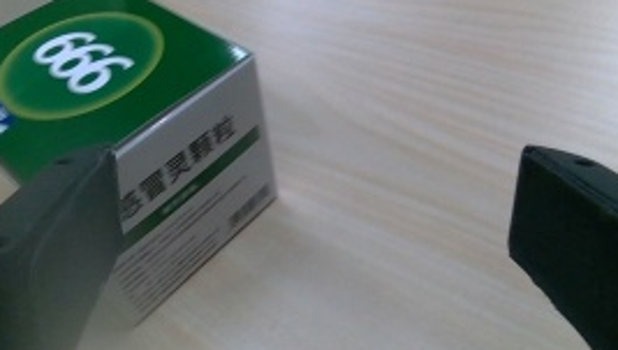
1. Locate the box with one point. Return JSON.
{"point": [116, 128]}
